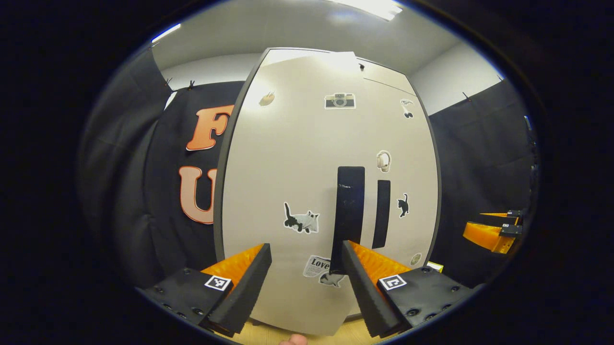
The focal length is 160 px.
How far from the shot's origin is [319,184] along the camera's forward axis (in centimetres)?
26.6

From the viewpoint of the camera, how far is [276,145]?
0.910 ft

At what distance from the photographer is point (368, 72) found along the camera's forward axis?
0.368 meters

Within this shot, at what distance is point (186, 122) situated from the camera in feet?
2.448

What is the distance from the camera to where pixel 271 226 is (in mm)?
246

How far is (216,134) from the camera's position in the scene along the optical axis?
79.7 centimetres

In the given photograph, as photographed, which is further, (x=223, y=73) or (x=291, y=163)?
(x=223, y=73)

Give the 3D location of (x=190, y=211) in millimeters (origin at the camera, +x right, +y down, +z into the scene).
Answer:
(-681, 243, 693)

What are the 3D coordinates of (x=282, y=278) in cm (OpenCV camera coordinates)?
(-4.5, 22.2, 22.6)

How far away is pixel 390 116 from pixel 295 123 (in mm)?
245

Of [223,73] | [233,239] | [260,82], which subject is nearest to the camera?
[233,239]

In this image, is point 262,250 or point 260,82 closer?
point 262,250

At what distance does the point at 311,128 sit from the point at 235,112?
0.173 m

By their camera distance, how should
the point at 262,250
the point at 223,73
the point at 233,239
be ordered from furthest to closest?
1. the point at 223,73
2. the point at 233,239
3. the point at 262,250

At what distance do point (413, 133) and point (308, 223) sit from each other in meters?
0.365

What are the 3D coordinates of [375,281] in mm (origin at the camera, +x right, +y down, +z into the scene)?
(46, 81, 72)

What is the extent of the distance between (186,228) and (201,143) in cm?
60.5

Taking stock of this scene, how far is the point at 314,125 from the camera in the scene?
0.291 m

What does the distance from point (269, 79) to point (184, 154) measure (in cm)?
77.1

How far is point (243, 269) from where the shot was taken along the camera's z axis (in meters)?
0.090

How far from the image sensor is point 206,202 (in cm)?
73.2

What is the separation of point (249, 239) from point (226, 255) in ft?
0.220
